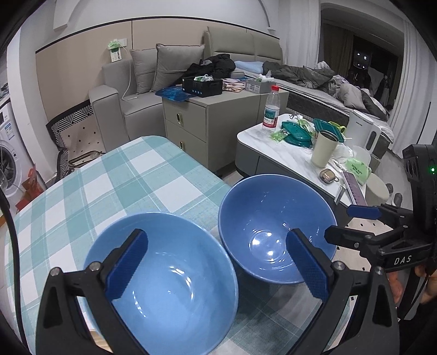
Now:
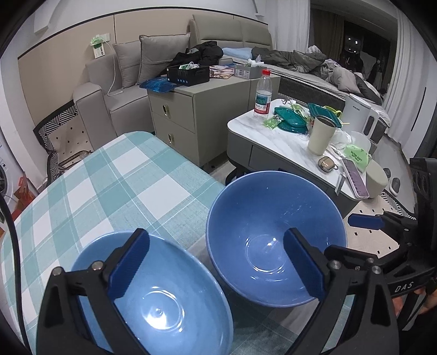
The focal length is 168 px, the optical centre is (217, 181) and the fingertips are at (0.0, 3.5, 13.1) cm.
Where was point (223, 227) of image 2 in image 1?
[231, 221]
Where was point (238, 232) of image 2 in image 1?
[244, 226]
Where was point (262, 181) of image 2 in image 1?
[266, 183]
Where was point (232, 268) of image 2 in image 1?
[240, 255]
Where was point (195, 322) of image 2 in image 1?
[201, 303]
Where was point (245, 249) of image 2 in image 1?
[250, 241]
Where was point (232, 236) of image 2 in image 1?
[238, 229]
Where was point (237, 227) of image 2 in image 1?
[243, 222]
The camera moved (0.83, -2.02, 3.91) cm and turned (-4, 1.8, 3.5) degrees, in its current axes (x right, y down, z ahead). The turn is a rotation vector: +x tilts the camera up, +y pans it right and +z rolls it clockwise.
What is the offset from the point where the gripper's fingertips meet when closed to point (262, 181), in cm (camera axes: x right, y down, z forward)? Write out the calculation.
Same point in image 1: (266, 183)
Lens distortion: small
Corrected for the turn = (266, 183) rotated by (4, -1.8, -3.5) degrees = (260, 168)
Shift in y = 168 - 181 = -13 px
Pixels from centre = 168 - 181 = -13 px
Depth = (focal length * move down - pixels from centre * move ahead) / shift = (168 * (-2.02) - (-13) * 3.91) / (-13) = (-339.36 - (-50.83)) / (-13) = -288.53 / (-13) = 22.2 cm
Right of the camera: about 6.1 cm
Down from the camera: about -0.1 cm
Offset = (right, down, depth) - fingertips = (6.1, -0.1, 22.2) - (0.0, 3.5, 13.1) = (6.1, -3.6, 9.1) cm
Would the fingertips close on that exact spot? no
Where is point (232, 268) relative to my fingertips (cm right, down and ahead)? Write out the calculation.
Same point in image 1: (240, 255)
Lens distortion: too large to triangulate
Depth by eye: about 15.9 cm
Right of the camera: about 1.6 cm
Down from the camera: about 9.1 cm
Offset = (right, down, depth) - fingertips = (1.6, 9.1, 15.9) - (0.0, 3.5, 13.1) = (1.6, 5.6, 2.8) cm
Would the fingertips close on that exact spot? no
